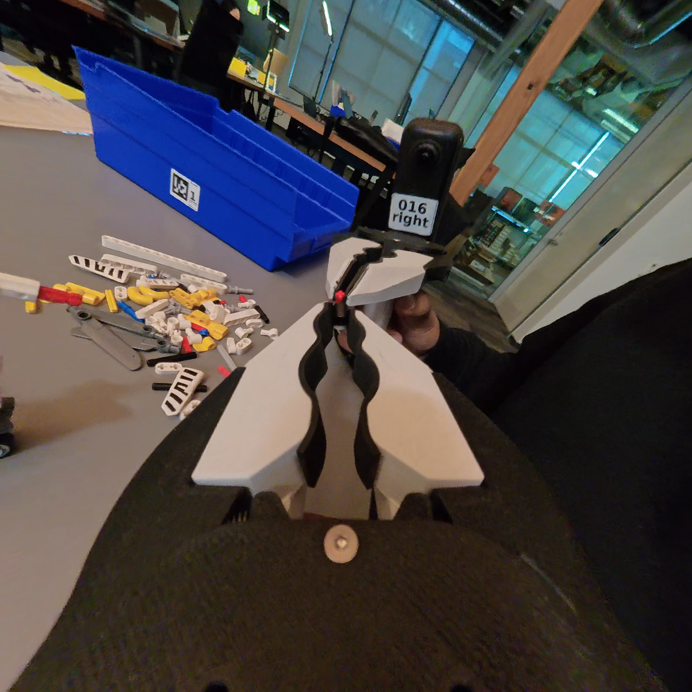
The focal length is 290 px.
Operator: Guess how far the spot at (488, 291) is from the lens. Use centimeters. Tell me briefly.
Robot: Roughly 415.7 cm from the viewpoint.
Operator: What's the camera depth reading for the red pin seen at (339, 296)? Use centimeters. Tell me briefly.
Robot: Roughly 13.2 cm.
Operator: Which one's nearer, the spot at (392, 171) or the grey table seen at (56, 194)? Tell me briefly.
Robot: The nearer one is the grey table seen at (56, 194).
Operator: Which one is closer to the lens, the blue bin seen at (224, 180) or the spot at (363, 127), in this image? Tell me briefly.
Robot: The blue bin seen at (224, 180), it seems.
Operator: Compute the depth of the spot at (582, 324) in camera coordinates. Use centimeters. Tell me briefly.
Robot: Maybe 30.4 cm.
Operator: How far is the spot at (380, 534) from me, looking through this camera? Use centimeters. Tell me briefly.
Robot: That's 5.1 cm.
